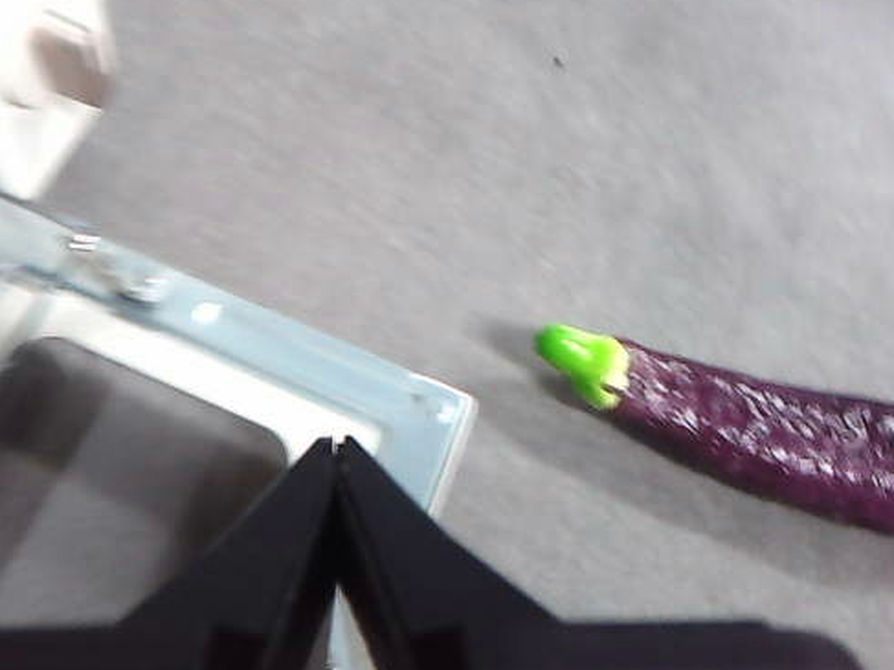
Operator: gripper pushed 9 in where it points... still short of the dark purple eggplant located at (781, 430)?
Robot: No
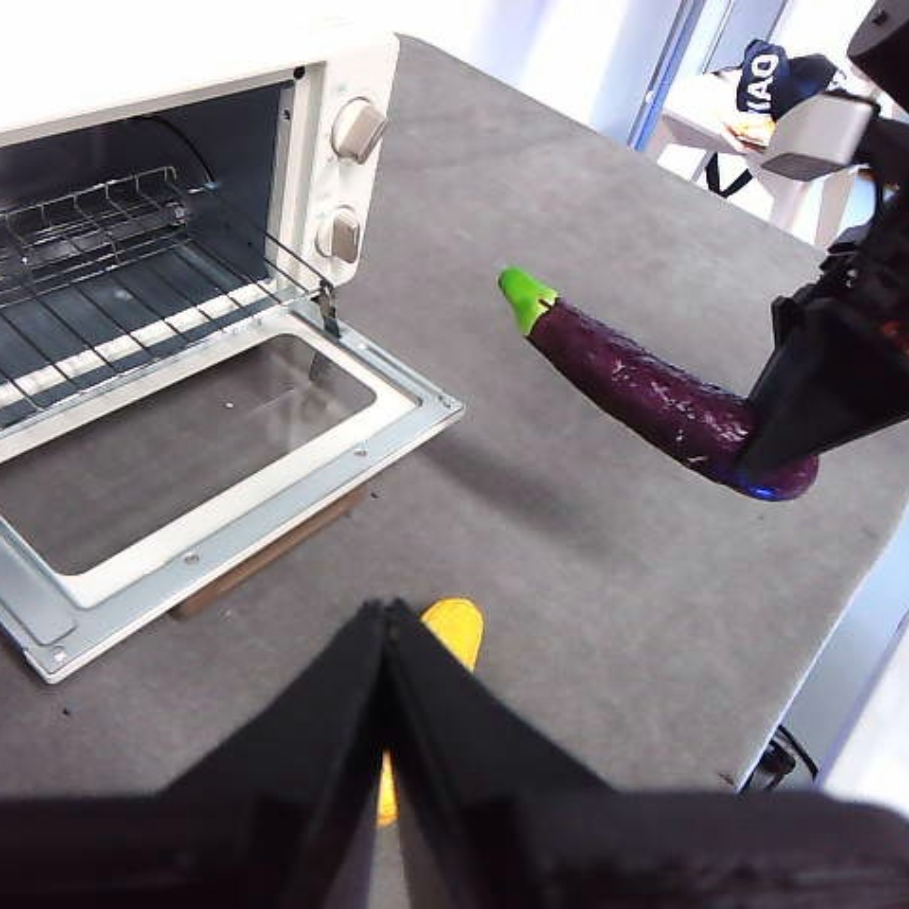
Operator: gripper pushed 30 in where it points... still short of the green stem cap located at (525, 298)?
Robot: No
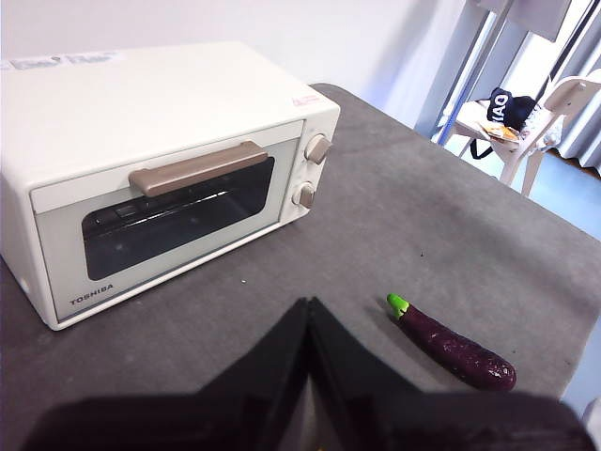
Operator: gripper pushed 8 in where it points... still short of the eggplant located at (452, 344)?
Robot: Yes
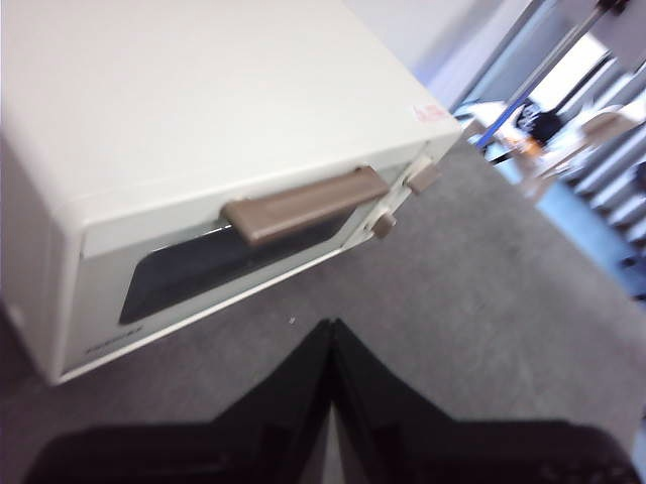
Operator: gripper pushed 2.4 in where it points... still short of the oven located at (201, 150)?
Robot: Yes
